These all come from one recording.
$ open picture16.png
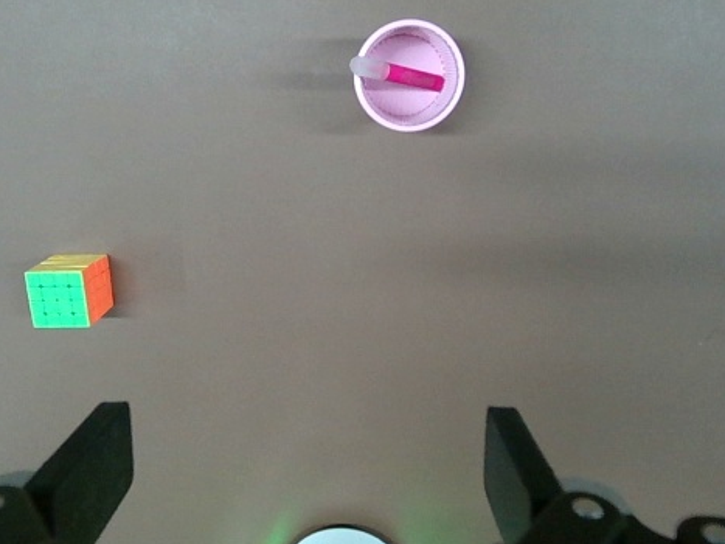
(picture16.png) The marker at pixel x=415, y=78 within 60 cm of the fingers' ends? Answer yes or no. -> Yes.
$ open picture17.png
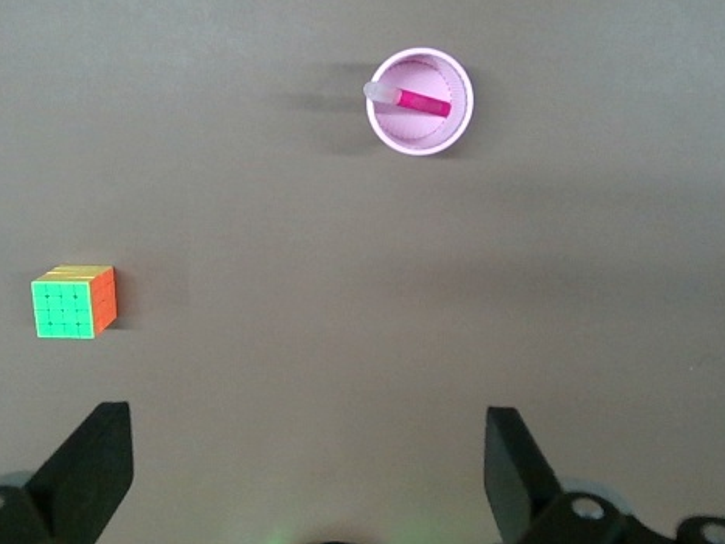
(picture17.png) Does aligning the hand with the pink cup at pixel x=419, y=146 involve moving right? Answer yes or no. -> Yes.
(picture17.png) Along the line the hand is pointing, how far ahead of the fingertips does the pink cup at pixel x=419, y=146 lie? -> It's 38.9 cm.
